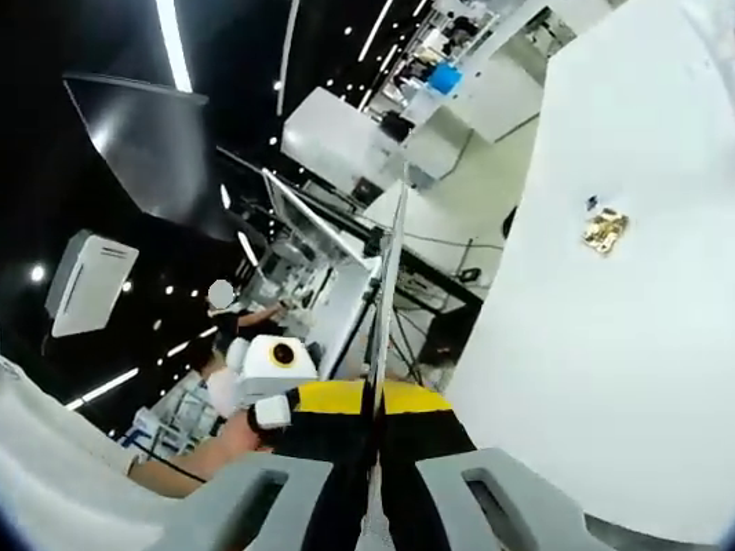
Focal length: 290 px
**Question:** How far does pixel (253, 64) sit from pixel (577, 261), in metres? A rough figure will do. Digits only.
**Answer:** 3.6

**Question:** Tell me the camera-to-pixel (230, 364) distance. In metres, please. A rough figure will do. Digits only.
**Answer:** 0.3

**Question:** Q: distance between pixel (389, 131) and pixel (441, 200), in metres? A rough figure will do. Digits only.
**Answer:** 1.1

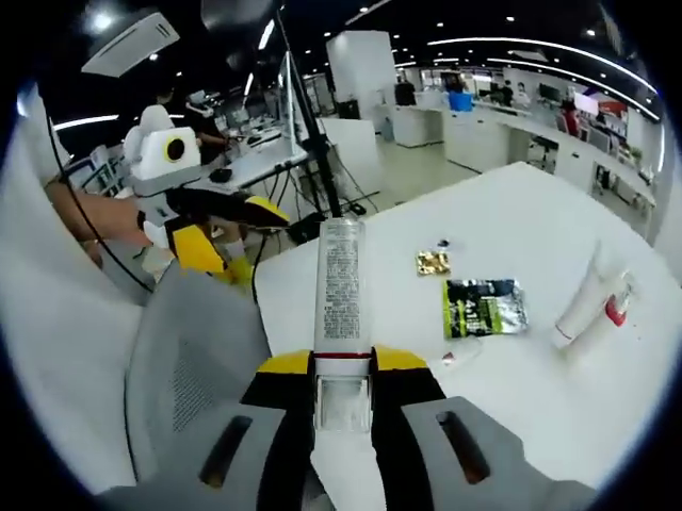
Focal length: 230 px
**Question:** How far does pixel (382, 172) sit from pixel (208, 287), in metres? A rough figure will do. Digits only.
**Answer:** 2.7

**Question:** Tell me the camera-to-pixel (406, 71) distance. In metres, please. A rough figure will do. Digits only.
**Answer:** 4.0

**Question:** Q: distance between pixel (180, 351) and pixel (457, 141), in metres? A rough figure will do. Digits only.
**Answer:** 3.1

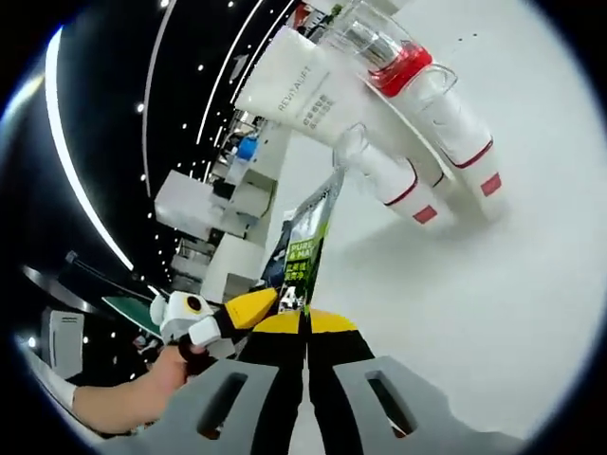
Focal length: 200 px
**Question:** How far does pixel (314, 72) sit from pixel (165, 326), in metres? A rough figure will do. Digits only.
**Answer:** 0.3

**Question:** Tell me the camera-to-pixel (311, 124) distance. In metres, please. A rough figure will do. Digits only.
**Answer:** 0.1

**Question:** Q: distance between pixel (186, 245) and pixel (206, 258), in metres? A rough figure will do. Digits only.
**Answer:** 0.7

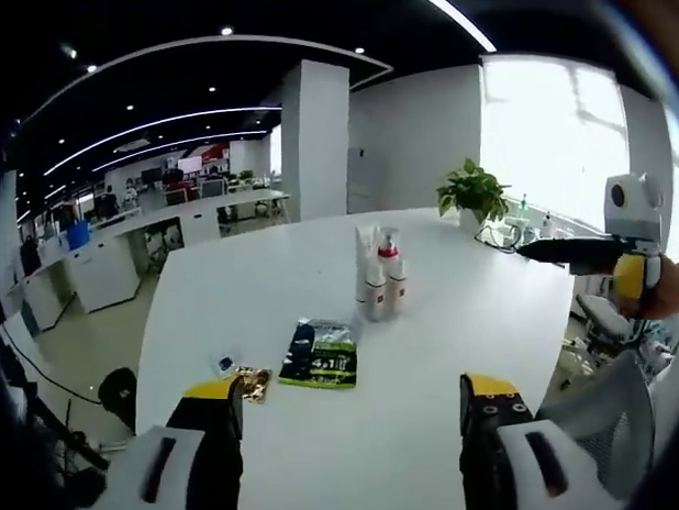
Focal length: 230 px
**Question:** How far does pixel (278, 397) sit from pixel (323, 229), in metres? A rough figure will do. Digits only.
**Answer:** 0.8

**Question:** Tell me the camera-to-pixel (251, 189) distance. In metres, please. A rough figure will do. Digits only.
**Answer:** 4.6

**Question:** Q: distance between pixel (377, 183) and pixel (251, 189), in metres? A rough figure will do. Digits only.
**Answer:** 2.8

